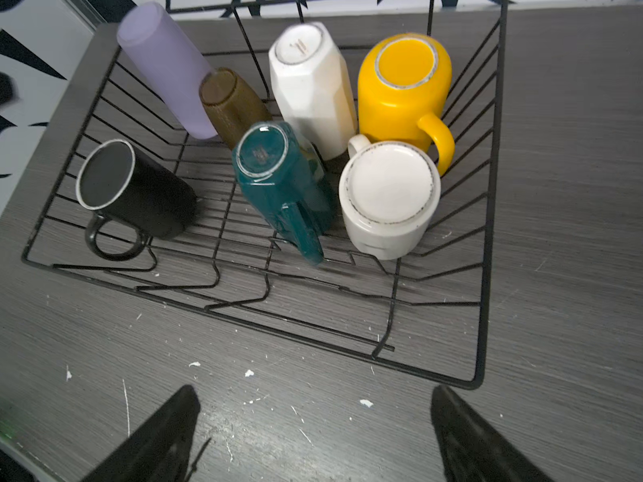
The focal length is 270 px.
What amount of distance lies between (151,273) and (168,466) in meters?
0.383

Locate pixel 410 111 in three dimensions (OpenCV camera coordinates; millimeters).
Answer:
(75, -102, 231)

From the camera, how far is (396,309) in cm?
29.8

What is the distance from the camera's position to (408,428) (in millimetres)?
265

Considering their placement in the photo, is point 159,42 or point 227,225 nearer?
point 159,42

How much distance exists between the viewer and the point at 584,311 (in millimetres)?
260

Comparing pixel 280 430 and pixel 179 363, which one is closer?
pixel 280 430

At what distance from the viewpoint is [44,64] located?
57.4 centimetres

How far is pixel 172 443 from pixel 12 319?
0.593 meters

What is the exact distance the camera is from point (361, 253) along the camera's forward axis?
291mm

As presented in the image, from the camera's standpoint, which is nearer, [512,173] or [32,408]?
[512,173]

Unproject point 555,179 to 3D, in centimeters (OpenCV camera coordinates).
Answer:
(25.3, -6.2, 29.9)

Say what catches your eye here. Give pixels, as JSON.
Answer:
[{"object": "black wire dish rack", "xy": [486, 250]}]

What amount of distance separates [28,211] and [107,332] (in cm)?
31.9

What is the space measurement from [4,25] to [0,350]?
22.62 inches

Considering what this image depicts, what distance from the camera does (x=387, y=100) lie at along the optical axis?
0.230 m

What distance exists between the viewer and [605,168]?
0.954 ft

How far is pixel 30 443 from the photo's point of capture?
356mm
